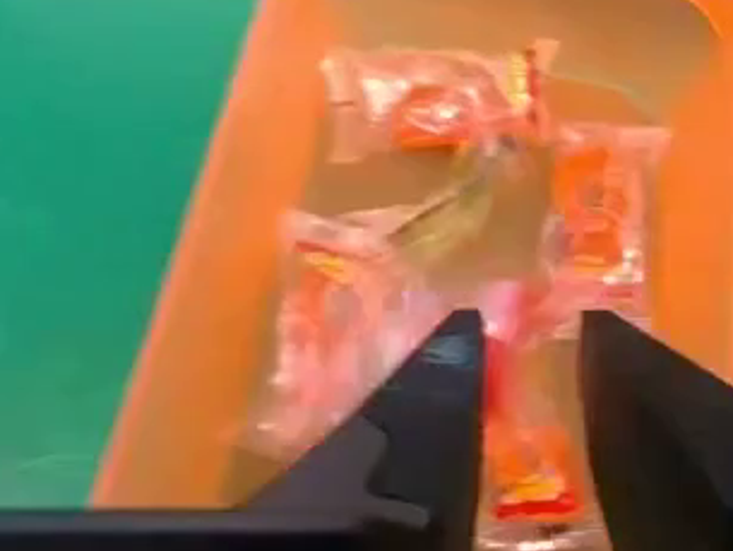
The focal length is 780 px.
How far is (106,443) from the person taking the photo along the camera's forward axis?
0.776ft

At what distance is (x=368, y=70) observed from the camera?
24.8cm

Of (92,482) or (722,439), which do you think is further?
(92,482)

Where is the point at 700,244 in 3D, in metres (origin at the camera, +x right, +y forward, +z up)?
(0.090, 0.202, 0.008)

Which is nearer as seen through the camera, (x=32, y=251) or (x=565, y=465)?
(x=565, y=465)

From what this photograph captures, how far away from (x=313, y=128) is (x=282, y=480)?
197mm

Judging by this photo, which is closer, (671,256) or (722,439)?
(722,439)

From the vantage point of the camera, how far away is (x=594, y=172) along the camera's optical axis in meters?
0.24

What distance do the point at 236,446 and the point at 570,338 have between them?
0.328 feet

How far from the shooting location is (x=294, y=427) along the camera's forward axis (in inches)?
9.04

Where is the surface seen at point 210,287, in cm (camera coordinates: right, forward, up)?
(-3.6, 19.5, -0.3)

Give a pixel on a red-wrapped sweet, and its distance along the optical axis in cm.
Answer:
(522, 436), 22.6 cm

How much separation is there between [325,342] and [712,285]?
10.9cm

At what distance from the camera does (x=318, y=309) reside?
23.8 cm

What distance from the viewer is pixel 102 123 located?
0.879 feet

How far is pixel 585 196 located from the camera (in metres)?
0.24

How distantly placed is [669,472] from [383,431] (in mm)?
27

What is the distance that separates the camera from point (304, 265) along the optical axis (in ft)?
0.80
